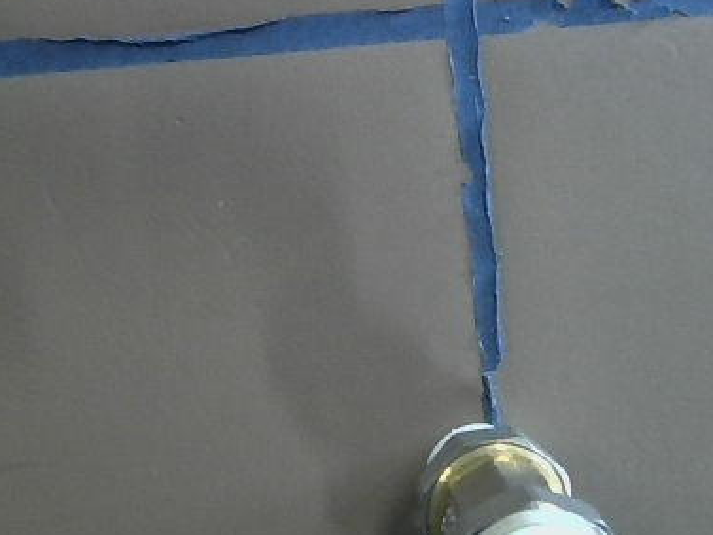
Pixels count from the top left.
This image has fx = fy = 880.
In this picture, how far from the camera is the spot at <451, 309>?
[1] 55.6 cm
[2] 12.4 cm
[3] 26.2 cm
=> 3
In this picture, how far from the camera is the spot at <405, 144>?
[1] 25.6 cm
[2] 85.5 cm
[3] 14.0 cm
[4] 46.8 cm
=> 1
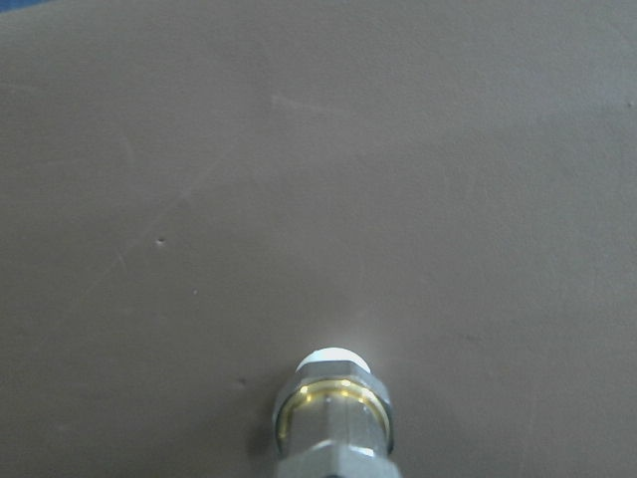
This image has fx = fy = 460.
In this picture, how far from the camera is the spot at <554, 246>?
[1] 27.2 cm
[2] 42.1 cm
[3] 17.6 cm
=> 3
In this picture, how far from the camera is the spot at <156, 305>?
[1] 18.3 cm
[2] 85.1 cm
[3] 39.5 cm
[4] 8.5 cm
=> 1
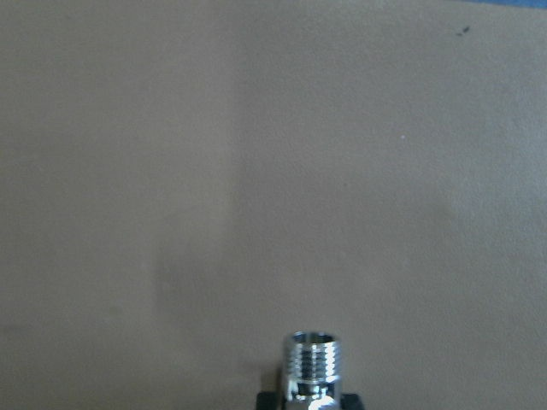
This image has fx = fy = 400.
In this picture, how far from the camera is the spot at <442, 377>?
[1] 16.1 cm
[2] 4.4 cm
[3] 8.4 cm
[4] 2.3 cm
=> 1
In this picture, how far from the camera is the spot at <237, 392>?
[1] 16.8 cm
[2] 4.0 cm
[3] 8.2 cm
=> 1
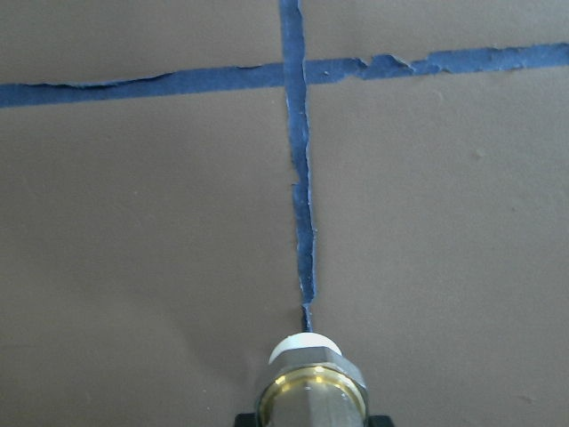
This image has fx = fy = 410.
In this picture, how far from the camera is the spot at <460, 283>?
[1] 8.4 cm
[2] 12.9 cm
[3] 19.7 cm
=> 3
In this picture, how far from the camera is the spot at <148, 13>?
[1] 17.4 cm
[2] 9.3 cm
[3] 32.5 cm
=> 1
